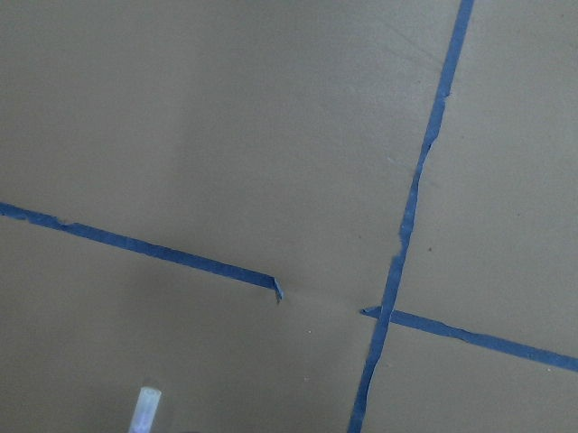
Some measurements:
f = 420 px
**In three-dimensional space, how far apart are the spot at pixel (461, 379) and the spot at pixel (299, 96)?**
About 0.255m

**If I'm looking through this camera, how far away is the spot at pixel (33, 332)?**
About 0.333m

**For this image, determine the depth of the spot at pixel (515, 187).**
About 0.328m

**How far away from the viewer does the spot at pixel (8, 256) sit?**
About 0.337m

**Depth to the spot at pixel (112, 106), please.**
About 0.342m

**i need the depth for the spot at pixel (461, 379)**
About 0.321m

